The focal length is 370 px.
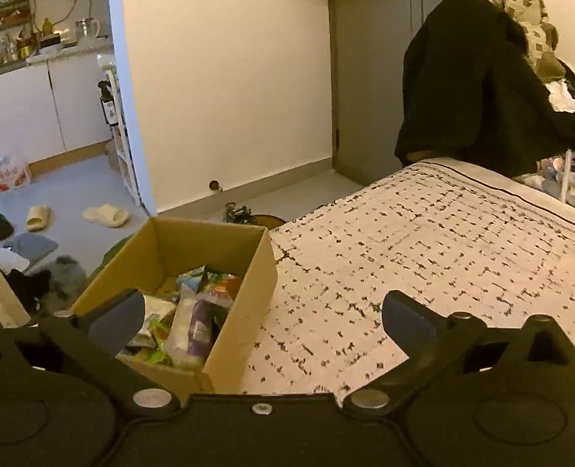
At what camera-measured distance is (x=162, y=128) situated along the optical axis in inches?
51.66

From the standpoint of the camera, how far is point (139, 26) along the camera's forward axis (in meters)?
1.08

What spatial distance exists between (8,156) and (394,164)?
227.3 centimetres

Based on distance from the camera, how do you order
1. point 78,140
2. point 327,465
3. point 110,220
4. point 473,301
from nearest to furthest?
1. point 327,465
2. point 473,301
3. point 110,220
4. point 78,140

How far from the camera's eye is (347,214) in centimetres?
59.6

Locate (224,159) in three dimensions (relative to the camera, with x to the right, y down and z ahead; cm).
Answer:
(-26.6, -31.0, 152.9)

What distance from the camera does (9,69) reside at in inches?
66.79

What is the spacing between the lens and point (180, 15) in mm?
1147

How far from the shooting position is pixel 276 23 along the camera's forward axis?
1.38 m

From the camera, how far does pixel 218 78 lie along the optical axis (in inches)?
53.31

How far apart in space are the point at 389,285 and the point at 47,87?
241.7cm

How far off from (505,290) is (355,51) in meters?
1.38

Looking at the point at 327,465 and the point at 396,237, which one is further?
the point at 396,237

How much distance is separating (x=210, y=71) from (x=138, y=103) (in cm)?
31.1

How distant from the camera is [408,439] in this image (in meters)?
0.05

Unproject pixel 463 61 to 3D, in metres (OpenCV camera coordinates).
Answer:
(0.356, -0.331, 0.618)

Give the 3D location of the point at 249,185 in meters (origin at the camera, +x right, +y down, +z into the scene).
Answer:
(-0.170, -0.214, 1.632)

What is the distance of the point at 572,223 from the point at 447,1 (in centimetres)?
54.1

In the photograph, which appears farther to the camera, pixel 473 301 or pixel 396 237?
pixel 396 237

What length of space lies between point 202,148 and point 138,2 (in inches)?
25.29

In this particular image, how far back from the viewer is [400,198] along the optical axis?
624mm

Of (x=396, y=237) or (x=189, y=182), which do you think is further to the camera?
(x=189, y=182)

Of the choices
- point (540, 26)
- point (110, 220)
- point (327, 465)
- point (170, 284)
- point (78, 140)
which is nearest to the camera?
point (327, 465)
